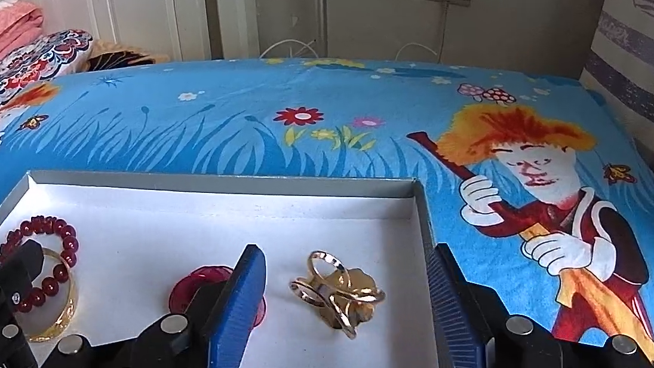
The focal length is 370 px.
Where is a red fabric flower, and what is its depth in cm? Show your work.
Location: (302, 115)
Opposite edges: (274, 117), (323, 115)
Size in the image = sqrt((323 - 274)^2 + (117 - 115)^2) = 49 px
True size: about 4.3 cm
Distance = focal length * true size / size in the image = 370 * 4.3 / 49 = 32.5 cm
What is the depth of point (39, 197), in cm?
20.7
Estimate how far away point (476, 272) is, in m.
0.192
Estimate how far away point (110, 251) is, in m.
0.188
